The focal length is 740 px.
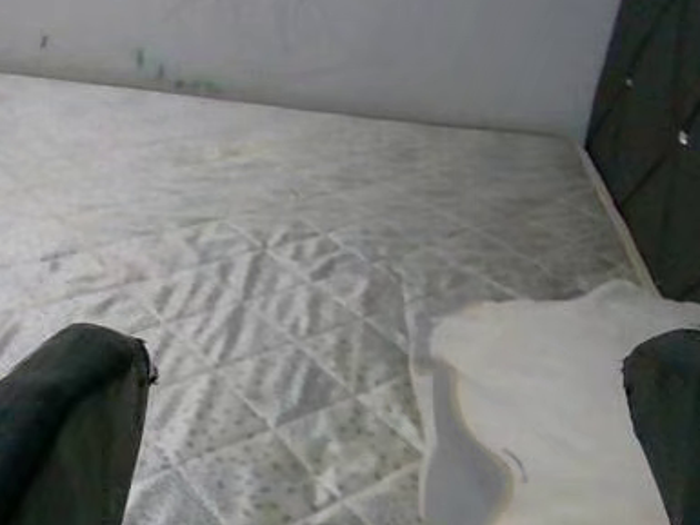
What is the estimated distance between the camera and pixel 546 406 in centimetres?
49.8

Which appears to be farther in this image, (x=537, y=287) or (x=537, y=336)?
(x=537, y=287)

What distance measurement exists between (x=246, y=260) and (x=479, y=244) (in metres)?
0.31

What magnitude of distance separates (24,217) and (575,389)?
741mm

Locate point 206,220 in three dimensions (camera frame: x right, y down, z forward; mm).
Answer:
(-191, -54, 987)

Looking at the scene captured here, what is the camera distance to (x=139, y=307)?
0.80 metres

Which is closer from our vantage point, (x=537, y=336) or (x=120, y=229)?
(x=537, y=336)

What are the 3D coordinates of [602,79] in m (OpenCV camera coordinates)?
(0.429, -0.311, 1.299)

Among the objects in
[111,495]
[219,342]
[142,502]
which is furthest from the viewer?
[219,342]

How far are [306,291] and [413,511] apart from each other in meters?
0.33

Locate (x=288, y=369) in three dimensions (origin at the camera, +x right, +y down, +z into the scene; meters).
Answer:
(-0.063, 0.108, 0.737)

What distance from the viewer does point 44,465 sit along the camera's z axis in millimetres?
66

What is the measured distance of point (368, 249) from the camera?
96.2 centimetres

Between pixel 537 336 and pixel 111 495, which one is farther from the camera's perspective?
pixel 537 336

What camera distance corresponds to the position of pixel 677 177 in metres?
0.92

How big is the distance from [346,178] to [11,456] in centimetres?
108.9

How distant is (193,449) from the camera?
0.63 meters

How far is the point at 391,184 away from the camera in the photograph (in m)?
1.14

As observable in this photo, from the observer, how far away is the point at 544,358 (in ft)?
1.81

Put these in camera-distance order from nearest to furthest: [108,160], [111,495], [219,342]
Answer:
[111,495], [219,342], [108,160]

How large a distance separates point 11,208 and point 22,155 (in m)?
0.18

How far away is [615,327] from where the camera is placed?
1.863ft

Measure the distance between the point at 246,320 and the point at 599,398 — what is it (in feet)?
1.37
